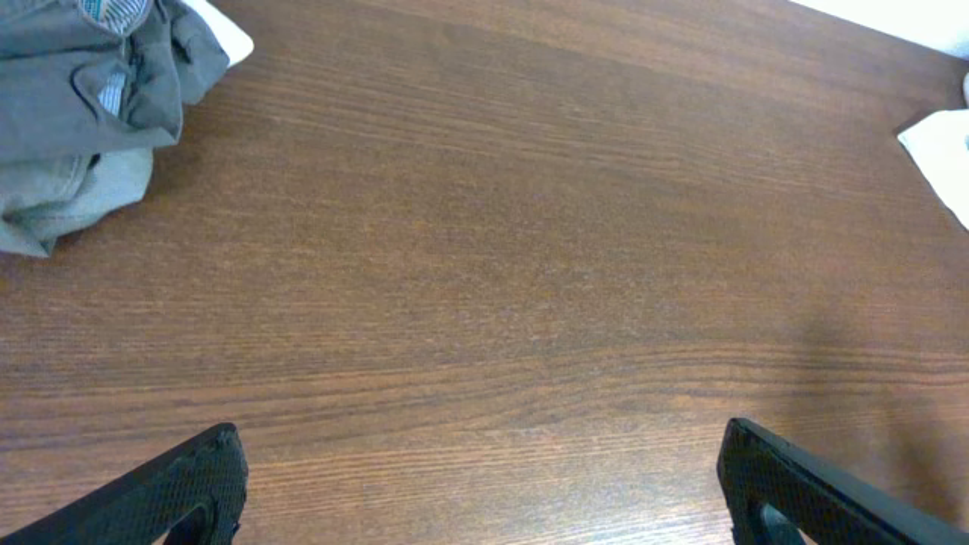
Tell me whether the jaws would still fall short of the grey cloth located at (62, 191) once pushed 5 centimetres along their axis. yes
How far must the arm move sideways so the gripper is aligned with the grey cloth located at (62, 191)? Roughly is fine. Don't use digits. seventeen centimetres to the left
